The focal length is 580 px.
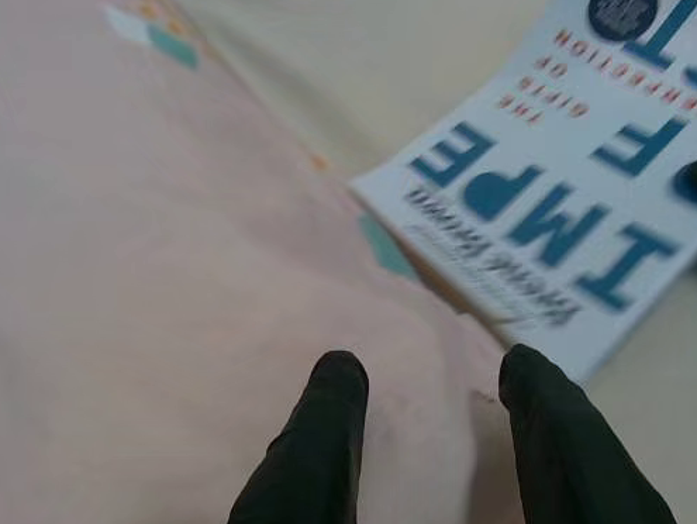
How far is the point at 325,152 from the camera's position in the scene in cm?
29.9

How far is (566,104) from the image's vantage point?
0.27 m

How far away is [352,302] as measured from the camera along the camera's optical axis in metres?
0.13

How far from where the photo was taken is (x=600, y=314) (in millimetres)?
197

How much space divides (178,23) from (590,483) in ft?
0.83

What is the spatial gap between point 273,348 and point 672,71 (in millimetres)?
252

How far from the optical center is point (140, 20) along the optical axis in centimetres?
23.1

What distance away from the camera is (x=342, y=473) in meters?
0.07

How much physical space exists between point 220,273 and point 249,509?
0.07 meters

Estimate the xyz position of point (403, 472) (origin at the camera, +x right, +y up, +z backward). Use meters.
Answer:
(0.009, -0.036, -0.096)

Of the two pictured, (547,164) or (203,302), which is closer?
(203,302)

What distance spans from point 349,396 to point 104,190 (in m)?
0.09

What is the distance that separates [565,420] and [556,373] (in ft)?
0.04

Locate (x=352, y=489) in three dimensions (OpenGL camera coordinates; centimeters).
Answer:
(0.1, -2.9, -7.3)

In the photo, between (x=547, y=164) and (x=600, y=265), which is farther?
(x=547, y=164)

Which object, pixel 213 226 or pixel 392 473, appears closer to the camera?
pixel 392 473

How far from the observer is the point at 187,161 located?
164mm

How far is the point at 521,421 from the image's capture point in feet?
0.28

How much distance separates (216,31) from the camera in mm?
378

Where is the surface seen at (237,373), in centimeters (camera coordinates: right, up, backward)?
(-2.0, -2.1, -10.8)

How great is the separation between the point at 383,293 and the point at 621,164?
0.16 meters

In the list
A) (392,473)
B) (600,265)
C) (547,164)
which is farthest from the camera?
(547,164)

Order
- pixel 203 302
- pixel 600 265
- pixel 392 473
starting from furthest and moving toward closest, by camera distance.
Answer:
pixel 600 265 → pixel 203 302 → pixel 392 473
